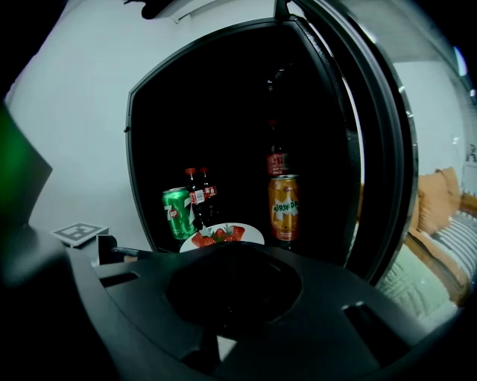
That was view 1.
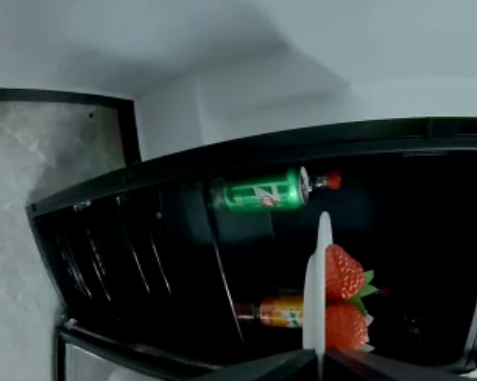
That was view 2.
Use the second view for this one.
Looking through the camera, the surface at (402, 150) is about 19.1 centimetres away.
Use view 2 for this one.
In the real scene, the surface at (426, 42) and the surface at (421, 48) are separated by 2.2 centimetres, point to point.
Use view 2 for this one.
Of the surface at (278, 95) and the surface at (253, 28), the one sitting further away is the surface at (278, 95).
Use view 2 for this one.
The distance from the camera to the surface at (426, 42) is 43.9 centimetres.
